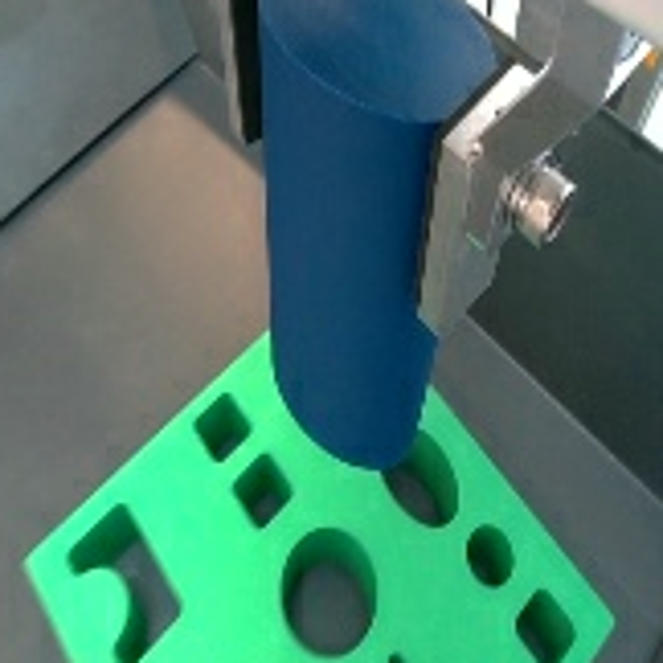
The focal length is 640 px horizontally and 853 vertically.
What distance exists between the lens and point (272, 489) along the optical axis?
0.409 m

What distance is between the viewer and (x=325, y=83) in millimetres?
120

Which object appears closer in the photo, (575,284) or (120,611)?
(120,611)

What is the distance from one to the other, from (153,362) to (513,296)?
0.841 feet

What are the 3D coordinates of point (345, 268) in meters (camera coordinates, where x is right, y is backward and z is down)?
(0.003, -0.144, -0.011)

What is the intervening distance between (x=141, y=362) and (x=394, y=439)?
308 mm

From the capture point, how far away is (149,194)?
1.678ft

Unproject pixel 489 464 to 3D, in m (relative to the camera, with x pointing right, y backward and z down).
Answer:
(0.093, -0.380, 0.059)

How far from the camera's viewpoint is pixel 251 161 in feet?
1.736

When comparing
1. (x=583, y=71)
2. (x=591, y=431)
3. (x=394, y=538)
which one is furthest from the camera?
(x=591, y=431)

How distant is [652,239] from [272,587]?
26.2cm

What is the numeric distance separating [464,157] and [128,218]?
43.3 cm

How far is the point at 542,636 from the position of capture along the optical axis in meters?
0.380

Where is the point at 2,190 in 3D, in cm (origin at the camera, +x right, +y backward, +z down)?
(-25.6, -48.9, -8.2)

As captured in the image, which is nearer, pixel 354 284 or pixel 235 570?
pixel 354 284

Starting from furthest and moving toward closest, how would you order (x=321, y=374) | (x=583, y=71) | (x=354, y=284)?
(x=321, y=374), (x=354, y=284), (x=583, y=71)

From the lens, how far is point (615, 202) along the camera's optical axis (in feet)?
1.228

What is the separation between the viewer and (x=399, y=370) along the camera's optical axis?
16.8cm

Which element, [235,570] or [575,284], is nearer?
[235,570]

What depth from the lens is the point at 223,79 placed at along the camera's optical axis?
0.563 meters

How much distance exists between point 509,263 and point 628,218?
0.086 m

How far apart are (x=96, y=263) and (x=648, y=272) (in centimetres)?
38.2

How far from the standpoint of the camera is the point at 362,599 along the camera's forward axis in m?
0.395
